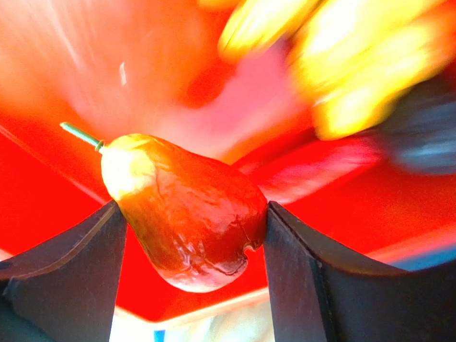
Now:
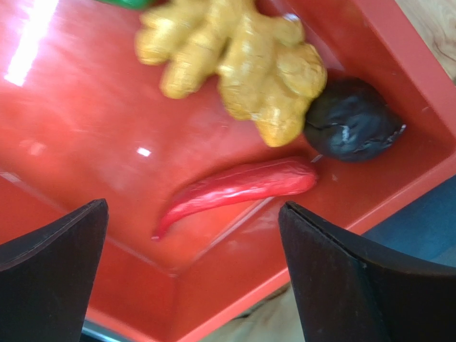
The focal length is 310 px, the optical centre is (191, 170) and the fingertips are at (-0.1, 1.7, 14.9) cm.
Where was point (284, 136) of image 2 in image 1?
[346, 132]
